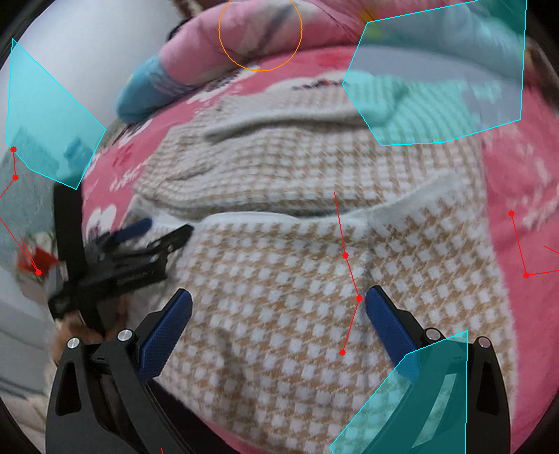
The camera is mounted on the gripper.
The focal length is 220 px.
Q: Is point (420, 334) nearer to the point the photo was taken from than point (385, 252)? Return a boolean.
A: true
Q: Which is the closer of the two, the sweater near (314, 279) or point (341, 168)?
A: the sweater near (314, 279)
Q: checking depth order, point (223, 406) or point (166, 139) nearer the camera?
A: point (223, 406)
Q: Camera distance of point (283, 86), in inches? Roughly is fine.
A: 13 inches
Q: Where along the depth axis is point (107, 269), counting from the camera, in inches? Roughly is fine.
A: 5 inches
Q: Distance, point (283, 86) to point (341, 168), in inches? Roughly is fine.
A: 12 inches
